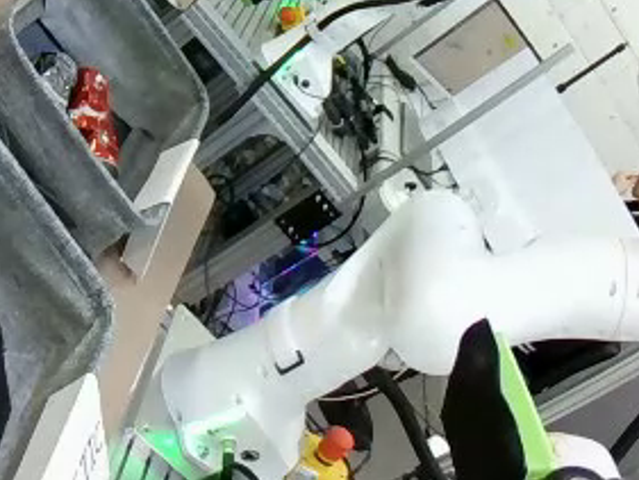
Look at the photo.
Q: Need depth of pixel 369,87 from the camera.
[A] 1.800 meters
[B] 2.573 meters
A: [B]
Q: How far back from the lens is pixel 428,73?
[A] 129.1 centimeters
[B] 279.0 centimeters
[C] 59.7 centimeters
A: [B]
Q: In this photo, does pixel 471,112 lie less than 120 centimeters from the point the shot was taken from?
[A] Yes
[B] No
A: [B]
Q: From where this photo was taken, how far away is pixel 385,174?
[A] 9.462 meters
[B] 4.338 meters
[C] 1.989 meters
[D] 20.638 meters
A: [C]
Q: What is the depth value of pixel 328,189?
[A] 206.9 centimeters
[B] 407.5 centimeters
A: [A]
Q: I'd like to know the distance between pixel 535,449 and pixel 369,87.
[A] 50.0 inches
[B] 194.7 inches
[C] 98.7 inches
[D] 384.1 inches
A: [C]
